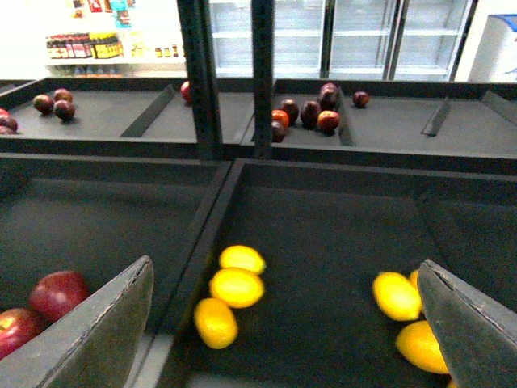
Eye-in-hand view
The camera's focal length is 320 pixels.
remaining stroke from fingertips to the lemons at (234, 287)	0.304 m
